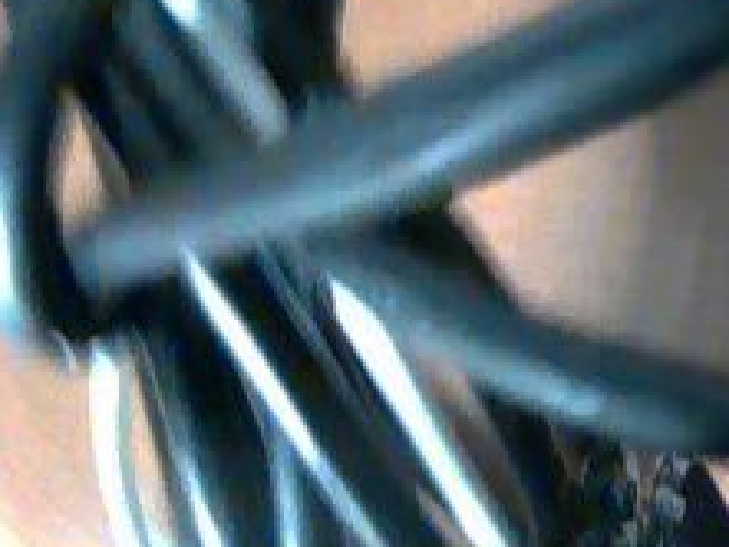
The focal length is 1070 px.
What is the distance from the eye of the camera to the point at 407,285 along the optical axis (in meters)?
0.084

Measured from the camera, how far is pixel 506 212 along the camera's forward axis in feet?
0.410

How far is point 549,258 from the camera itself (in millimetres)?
121

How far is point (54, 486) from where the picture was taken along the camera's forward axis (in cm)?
31.1

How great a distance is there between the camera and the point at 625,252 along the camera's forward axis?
0.111 m
